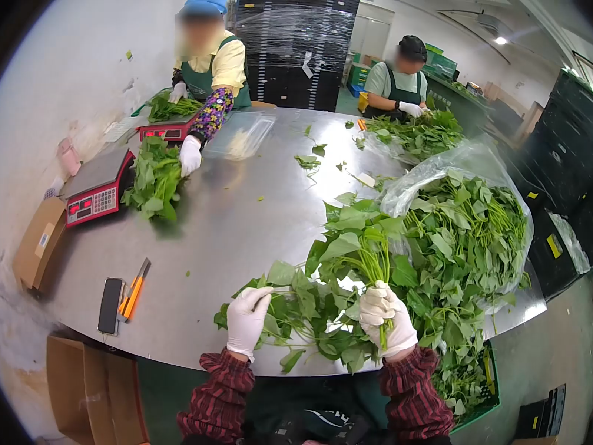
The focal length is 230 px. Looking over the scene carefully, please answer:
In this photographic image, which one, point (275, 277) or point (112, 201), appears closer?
point (275, 277)

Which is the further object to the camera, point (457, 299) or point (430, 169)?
point (430, 169)

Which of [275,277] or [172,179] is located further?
[172,179]

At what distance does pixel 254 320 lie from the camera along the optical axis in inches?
13.71

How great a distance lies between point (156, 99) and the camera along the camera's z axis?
2.694 ft

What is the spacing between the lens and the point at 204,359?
32.1cm

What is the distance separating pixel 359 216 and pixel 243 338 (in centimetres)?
27.9

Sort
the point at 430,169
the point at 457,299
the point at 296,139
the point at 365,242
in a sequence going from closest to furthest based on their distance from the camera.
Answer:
the point at 365,242 < the point at 457,299 < the point at 430,169 < the point at 296,139

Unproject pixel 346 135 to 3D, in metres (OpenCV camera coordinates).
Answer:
(0.242, -0.440, 1.070)

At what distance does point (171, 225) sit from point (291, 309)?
46.0 centimetres

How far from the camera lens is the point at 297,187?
78.3 cm

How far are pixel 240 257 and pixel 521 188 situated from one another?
1.449m

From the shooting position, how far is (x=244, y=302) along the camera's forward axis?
0.350 m

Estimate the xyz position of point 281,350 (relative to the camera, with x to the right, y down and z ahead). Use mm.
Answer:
(-38, 289, 457)

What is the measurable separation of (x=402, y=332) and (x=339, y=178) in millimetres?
645

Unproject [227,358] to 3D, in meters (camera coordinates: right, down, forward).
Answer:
(-0.119, 0.222, 0.316)

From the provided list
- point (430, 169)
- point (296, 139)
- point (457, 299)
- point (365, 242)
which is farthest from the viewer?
point (296, 139)

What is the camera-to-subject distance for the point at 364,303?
32.8cm

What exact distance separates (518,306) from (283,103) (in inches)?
106.79

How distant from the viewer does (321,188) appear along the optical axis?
79.6 centimetres

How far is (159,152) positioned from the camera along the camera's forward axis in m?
0.665

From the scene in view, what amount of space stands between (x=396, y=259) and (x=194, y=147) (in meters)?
0.731

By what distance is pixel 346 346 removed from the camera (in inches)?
17.53
